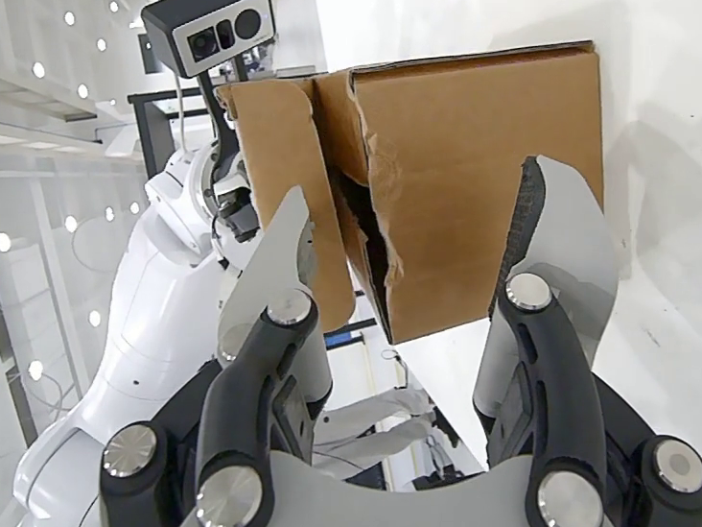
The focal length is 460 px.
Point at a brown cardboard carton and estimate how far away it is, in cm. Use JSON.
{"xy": [405, 157], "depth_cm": 12.8}
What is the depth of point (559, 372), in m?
0.075
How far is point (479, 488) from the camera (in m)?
0.063
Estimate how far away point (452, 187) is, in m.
0.134
